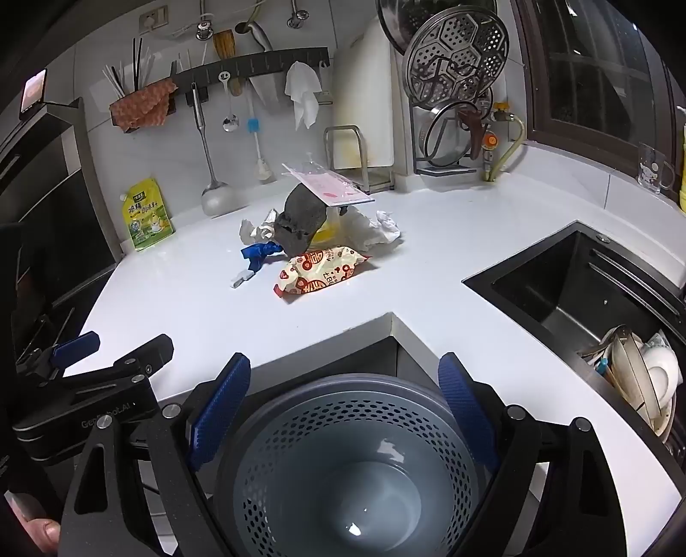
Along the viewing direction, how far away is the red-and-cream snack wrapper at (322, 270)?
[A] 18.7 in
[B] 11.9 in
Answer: [B] 11.9 in
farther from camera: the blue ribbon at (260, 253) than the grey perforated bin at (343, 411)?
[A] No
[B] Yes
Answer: [B] Yes
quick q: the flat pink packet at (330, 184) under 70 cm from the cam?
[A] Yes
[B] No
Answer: [A] Yes
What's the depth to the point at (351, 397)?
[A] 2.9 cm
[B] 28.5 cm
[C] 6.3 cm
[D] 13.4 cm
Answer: [B] 28.5 cm
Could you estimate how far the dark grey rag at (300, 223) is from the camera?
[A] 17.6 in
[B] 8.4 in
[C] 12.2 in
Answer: [C] 12.2 in
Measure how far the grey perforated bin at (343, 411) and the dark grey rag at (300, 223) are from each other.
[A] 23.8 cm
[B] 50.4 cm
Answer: [A] 23.8 cm
